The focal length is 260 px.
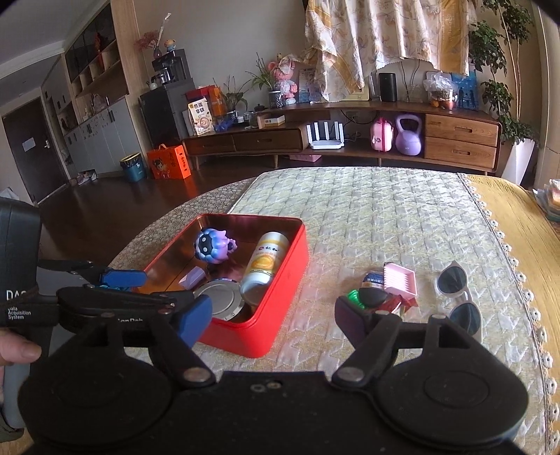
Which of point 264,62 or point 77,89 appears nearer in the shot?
point 264,62

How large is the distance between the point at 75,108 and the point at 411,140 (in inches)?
172.92

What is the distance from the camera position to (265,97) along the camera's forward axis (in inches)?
75.53

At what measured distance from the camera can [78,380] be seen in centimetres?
4.3

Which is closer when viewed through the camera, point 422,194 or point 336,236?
point 336,236

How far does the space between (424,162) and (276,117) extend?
1087mm

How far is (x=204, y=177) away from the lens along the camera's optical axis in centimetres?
215.9

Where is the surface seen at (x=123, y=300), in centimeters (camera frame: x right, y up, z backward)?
(-10.6, -4.3, -15.7)

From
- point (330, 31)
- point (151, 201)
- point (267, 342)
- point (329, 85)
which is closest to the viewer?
point (267, 342)

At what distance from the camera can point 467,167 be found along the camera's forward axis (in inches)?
49.06

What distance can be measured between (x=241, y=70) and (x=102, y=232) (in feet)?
5.808

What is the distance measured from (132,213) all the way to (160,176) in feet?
2.089

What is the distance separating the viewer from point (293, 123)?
1.761 meters

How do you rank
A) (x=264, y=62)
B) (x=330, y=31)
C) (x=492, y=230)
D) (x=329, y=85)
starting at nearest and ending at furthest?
(x=492, y=230) < (x=330, y=31) < (x=329, y=85) < (x=264, y=62)

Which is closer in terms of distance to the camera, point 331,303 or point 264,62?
point 331,303

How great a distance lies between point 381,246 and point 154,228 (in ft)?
1.563

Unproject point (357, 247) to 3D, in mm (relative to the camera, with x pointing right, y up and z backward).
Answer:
(123, -14, -375)

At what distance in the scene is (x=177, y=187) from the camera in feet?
6.971

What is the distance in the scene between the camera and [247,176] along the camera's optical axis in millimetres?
1942

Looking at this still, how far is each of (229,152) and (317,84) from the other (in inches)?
35.12

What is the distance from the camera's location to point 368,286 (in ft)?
0.957

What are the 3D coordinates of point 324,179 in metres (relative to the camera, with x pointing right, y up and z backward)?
(0.112, 0.135, -0.572)

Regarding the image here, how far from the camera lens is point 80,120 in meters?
2.887
